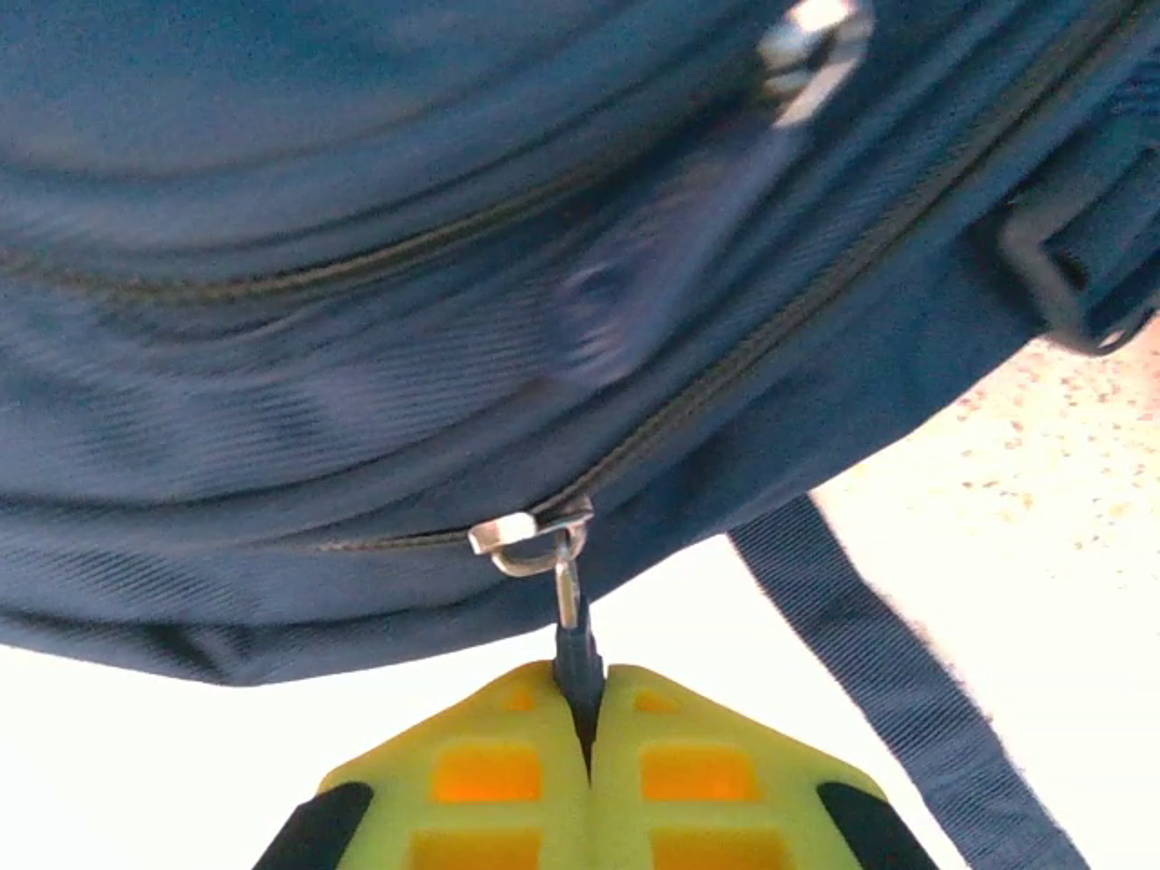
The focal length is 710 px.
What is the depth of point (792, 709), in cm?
18.0
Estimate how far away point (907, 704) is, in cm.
17.9
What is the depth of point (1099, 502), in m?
0.184
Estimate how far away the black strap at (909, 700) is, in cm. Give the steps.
Real span: about 2.4 cm
Edges: (873, 728), (946, 672)
Span in pixels = sqrt((946 - 873)^2 + (728 - 672)^2) = 92 px
Depth = focal length * real span / span in pixels = 710 * 2.4 / 92 = 18.5 cm
